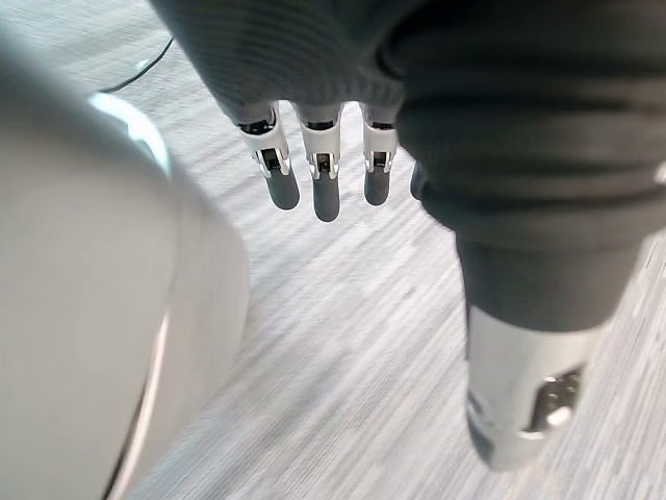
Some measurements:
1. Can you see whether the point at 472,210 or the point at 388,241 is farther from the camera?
the point at 388,241
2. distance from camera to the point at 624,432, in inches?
43.3 inches
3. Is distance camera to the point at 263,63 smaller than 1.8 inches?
no
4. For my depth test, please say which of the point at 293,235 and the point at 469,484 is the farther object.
the point at 469,484
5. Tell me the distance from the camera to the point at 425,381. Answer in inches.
26.5 inches
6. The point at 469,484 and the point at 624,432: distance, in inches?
32.9 inches
